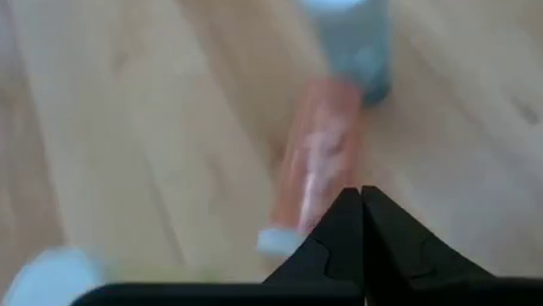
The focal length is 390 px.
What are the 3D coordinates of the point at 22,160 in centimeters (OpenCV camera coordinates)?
(-12.0, 0.3, 20.4)

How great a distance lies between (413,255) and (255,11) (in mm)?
156

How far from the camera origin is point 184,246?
0.161 metres

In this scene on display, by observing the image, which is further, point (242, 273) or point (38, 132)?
point (38, 132)

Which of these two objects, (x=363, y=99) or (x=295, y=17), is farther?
(x=295, y=17)

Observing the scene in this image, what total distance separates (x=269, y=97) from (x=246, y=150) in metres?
0.026

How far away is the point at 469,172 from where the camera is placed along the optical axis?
0.437 feet

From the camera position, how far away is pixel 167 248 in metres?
0.163

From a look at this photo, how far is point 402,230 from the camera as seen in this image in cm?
7.5

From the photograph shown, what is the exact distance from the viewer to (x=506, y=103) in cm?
13.6

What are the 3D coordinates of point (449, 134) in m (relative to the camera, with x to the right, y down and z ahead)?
(0.068, -0.007, 0.140)

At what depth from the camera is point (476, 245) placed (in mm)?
125

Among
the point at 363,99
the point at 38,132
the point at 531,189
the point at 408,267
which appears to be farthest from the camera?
the point at 38,132

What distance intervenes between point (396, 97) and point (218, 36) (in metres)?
0.093

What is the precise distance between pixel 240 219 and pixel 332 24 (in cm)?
8.5

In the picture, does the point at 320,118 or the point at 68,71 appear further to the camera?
the point at 68,71

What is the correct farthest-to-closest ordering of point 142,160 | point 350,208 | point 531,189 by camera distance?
point 142,160 > point 531,189 > point 350,208

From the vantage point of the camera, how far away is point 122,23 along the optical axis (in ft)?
0.711

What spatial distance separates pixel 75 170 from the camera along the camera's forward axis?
19.1cm

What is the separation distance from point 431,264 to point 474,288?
0.073ft

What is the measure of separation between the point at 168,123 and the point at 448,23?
132 mm

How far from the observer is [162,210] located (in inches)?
6.67

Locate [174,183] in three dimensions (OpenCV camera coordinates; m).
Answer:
(-0.040, 0.013, 0.172)
